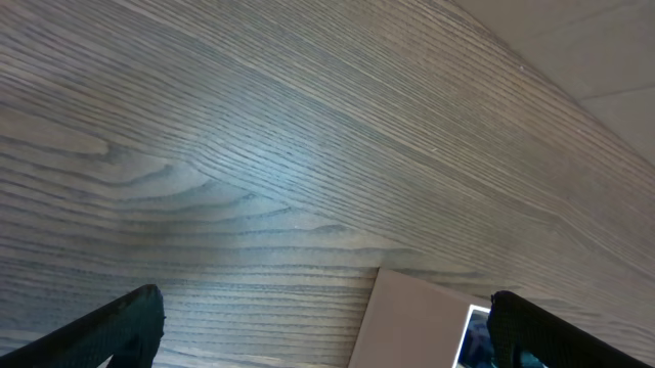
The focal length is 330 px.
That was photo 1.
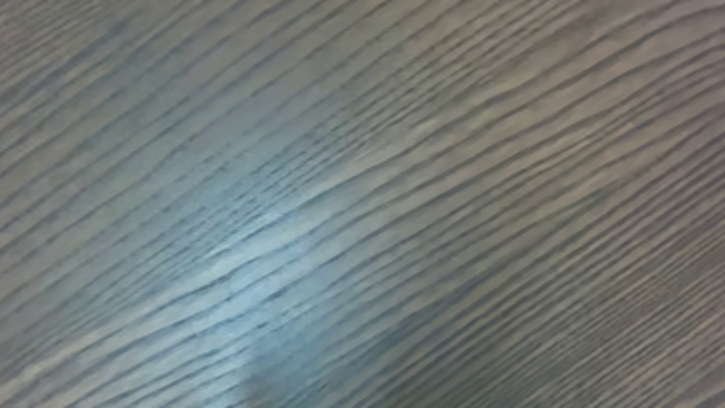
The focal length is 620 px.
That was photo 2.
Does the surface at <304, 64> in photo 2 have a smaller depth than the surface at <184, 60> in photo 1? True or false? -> False
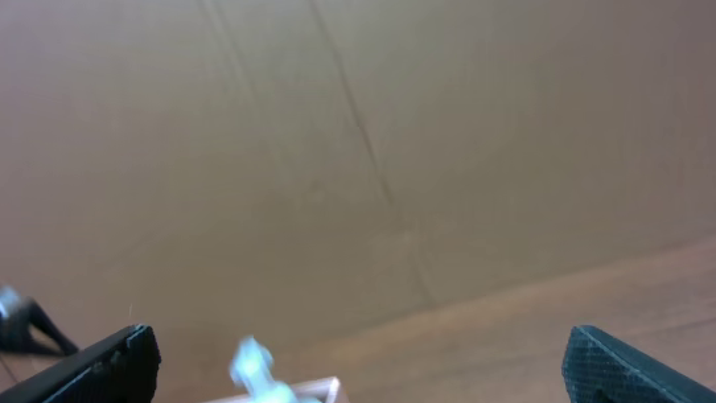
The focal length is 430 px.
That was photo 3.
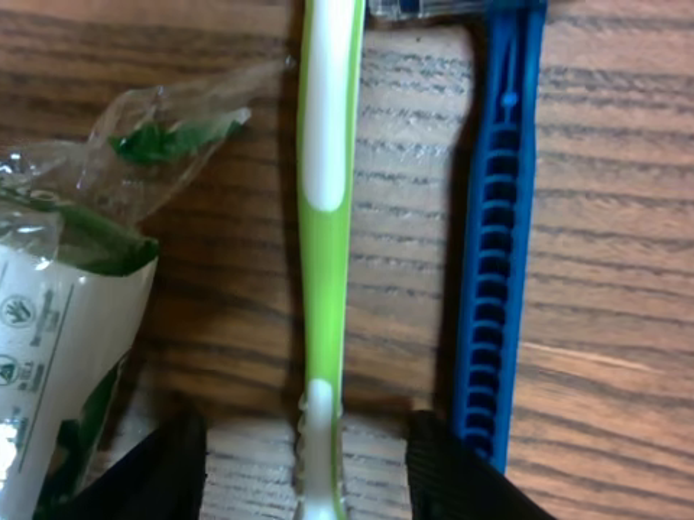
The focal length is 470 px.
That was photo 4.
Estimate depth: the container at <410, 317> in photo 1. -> 9.7 inches
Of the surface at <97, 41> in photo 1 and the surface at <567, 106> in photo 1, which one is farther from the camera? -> The surface at <567, 106> in photo 1
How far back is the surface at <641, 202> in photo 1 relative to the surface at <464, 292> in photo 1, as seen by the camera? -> 6.6 inches
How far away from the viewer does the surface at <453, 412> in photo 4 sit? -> 3.8 inches
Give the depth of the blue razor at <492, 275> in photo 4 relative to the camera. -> 3.5 inches
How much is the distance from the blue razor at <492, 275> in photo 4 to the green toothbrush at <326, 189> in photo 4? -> 1.4 inches
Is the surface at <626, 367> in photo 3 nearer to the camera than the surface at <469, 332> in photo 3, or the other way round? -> The surface at <626, 367> in photo 3
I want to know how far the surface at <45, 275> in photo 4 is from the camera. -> 2.3 inches
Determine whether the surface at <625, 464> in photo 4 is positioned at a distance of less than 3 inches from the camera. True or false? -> False
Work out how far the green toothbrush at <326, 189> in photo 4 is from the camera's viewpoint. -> 3.1 inches
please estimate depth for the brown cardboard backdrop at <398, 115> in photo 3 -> 23.5 inches
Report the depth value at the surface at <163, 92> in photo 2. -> 11.3 inches
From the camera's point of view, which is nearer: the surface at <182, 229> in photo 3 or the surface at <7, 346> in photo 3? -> The surface at <7, 346> in photo 3
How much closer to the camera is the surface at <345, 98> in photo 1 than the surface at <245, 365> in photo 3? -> 2.8 inches
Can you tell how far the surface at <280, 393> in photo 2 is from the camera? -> 10.3 inches
